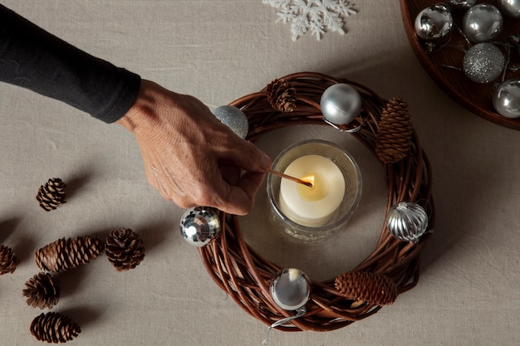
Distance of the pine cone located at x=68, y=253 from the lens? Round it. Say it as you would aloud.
Eighty-eight centimetres.

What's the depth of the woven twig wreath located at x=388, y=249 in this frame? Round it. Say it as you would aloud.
Eighty-four centimetres.

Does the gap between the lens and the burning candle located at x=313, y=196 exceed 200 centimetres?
No.

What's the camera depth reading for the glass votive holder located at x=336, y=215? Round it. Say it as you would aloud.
Eighty-six centimetres.

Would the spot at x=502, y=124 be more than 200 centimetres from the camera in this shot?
No.

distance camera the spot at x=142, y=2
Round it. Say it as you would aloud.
Ninety-six centimetres.

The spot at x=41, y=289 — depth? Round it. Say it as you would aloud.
Eighty-eight centimetres.

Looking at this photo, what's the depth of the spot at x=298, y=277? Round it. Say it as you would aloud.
Eighty centimetres.

